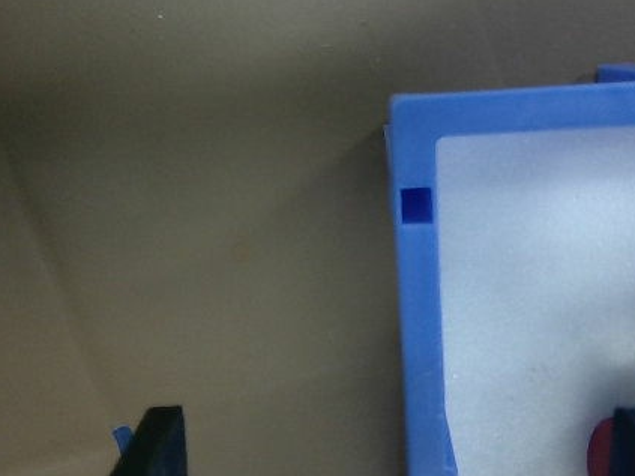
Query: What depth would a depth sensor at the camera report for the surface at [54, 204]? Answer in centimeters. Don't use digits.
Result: Thirty-five centimetres
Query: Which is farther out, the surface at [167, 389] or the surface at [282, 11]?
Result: The surface at [167, 389]
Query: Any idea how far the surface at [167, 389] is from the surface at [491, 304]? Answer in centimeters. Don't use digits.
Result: Seventeen centimetres
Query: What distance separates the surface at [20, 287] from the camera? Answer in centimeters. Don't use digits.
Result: Thirty-six centimetres
